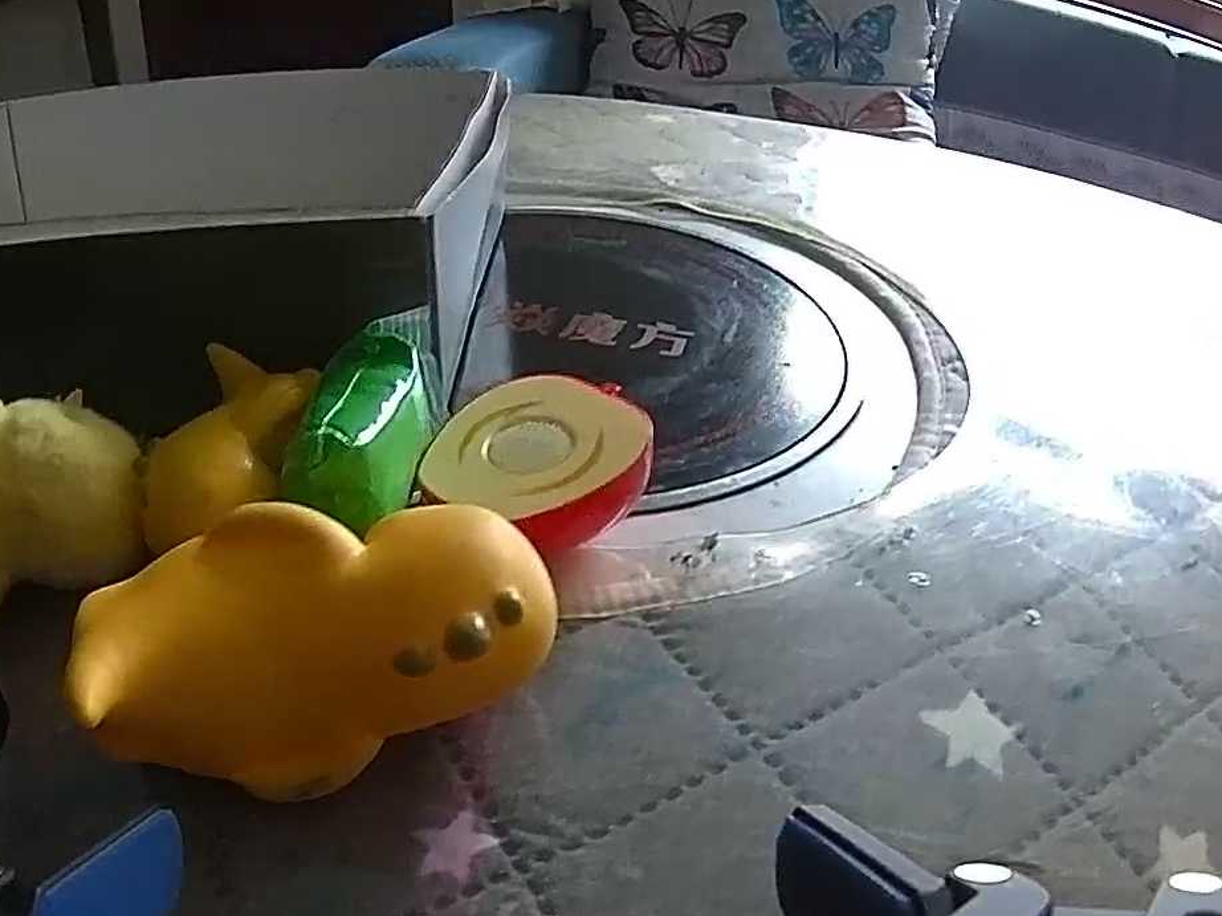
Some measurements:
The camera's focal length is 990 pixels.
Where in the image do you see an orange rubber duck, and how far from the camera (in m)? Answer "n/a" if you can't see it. 320,659, 0.171 meters
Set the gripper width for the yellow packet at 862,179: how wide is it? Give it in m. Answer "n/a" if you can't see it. n/a
